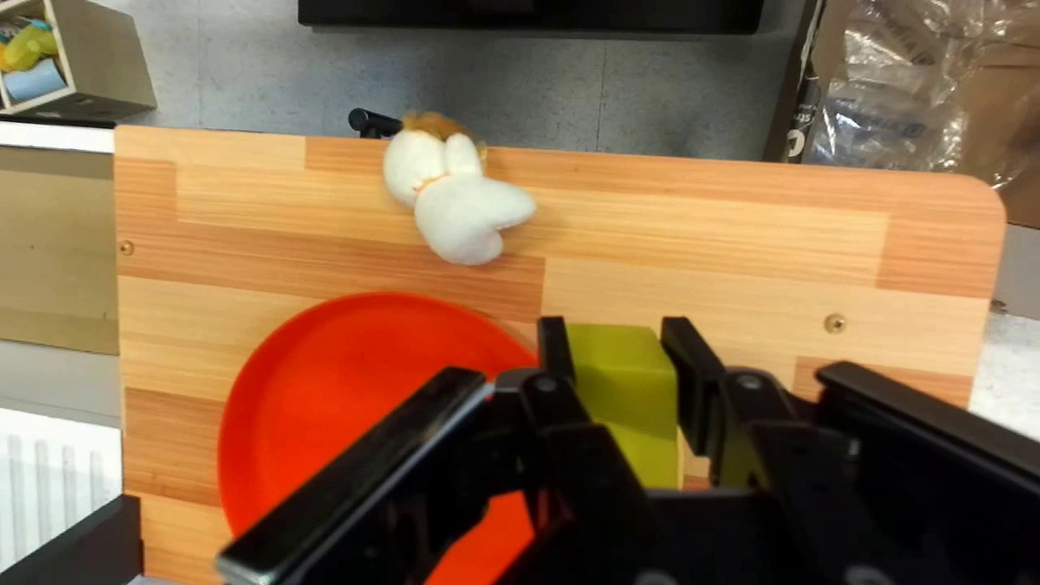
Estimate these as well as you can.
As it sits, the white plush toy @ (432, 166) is 4.4 centimetres tall.
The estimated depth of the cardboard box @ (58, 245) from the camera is 43.4 centimetres.
